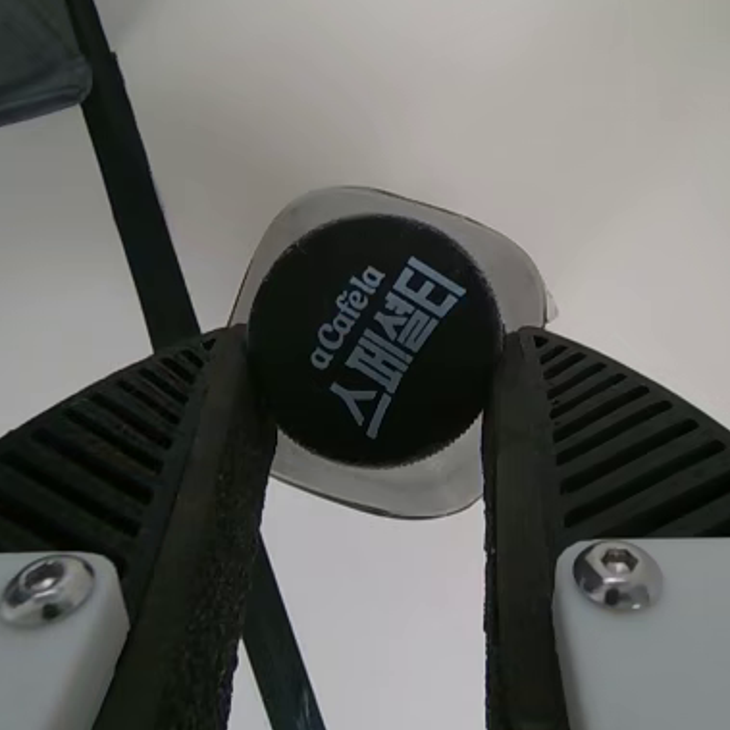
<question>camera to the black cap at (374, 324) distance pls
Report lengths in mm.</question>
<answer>110 mm</answer>
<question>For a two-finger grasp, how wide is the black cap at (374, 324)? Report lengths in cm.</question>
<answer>3.7 cm</answer>
